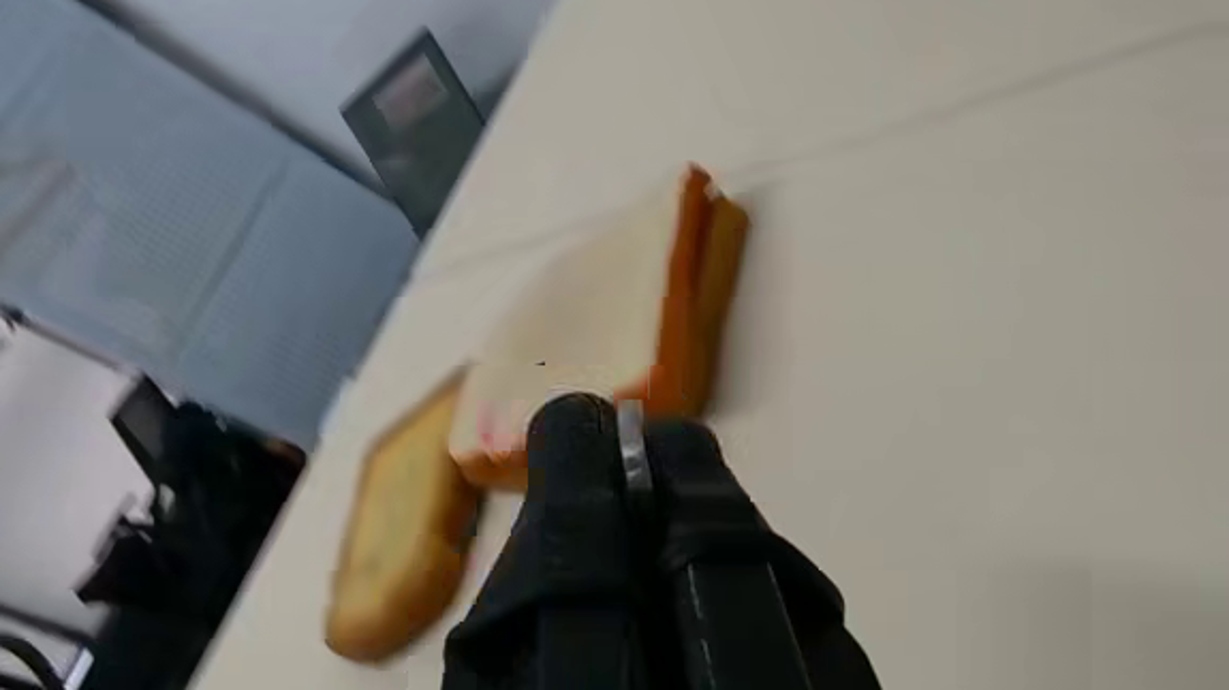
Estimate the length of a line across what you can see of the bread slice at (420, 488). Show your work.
Real size ~ 13.9 cm
Endpoints: (376, 659), (449, 380)
Size in pixels = sqrt((449 - 376)**2 + (659 - 380)**2) = 288 px
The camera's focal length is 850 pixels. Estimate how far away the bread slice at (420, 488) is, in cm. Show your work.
Distance from the camera = focal length * real size / size in pixels = 850 * 13.9 / 288 = 41.0 cm
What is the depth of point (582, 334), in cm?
31.3
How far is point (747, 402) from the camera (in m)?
0.266
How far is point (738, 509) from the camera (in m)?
0.074
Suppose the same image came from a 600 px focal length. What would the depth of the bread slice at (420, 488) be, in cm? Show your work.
Distance from the camera = focal length * real size / size in pixels = 600 * 13.9 / 288 = 29.0 cm
